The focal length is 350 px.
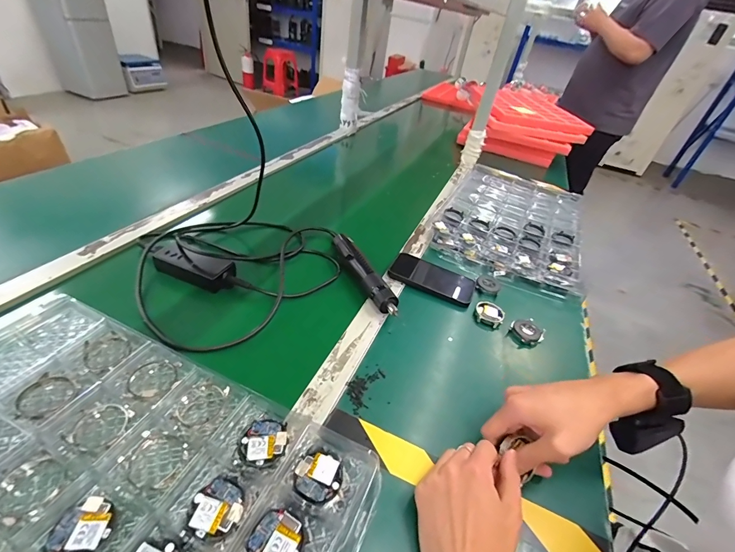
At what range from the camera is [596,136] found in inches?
64.28

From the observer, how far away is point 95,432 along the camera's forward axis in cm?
32.5

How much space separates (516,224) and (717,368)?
1.544 ft

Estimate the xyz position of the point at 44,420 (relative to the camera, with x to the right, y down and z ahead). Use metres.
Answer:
(-0.303, 0.136, 0.325)

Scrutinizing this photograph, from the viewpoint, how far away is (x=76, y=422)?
0.328 meters

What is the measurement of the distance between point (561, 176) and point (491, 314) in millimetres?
911

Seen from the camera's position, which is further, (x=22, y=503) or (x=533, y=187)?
(x=533, y=187)

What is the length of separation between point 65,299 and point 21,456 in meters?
0.189

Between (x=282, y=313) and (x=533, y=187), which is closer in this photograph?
(x=282, y=313)

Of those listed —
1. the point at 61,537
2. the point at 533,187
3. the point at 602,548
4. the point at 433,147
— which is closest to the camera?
the point at 61,537

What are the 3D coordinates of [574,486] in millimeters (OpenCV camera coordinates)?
(221, 225, 371)

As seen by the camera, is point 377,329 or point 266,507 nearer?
point 266,507

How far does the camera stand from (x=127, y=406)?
34.3cm

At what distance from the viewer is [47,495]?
0.940 feet

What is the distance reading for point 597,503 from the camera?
0.362 meters

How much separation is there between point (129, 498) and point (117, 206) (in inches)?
42.82

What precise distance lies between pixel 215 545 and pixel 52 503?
0.142m

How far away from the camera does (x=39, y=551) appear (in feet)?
0.828

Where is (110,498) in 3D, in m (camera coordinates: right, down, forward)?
(-0.210, 0.182, 0.284)

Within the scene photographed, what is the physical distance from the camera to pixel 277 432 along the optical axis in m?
0.336

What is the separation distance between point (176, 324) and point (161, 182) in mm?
877

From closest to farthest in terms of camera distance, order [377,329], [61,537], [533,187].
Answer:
[61,537], [377,329], [533,187]

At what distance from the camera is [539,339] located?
1.726ft
